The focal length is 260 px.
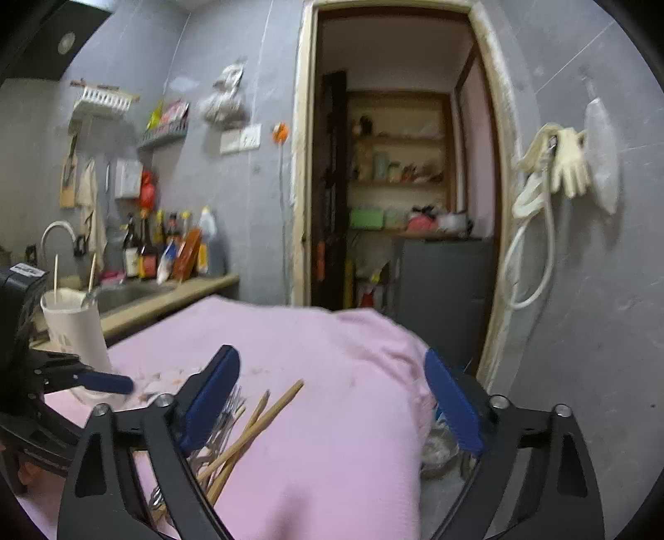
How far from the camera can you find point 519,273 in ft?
2.183

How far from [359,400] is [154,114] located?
128.7 centimetres

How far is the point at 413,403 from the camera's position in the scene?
265 mm

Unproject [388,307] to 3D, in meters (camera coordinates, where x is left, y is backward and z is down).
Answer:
(-0.370, -1.573, 0.190)

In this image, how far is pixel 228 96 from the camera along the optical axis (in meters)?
0.691

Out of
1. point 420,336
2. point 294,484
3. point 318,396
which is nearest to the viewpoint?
point 294,484

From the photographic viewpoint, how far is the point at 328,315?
18.93 inches

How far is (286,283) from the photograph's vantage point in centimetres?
87.6

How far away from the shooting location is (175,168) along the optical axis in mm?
889

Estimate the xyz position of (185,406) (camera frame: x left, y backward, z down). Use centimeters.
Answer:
(4.7, -6.6, 4.2)

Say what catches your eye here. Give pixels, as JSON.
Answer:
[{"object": "white cup", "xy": [76, 327]}]

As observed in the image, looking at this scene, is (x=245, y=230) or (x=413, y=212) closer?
(x=245, y=230)

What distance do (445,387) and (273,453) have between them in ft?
0.611

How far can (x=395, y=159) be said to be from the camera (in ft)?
6.272

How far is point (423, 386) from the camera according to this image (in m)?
0.312

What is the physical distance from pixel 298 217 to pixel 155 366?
2.097 feet

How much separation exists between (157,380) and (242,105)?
0.887 metres

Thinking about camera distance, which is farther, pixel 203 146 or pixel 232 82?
pixel 203 146
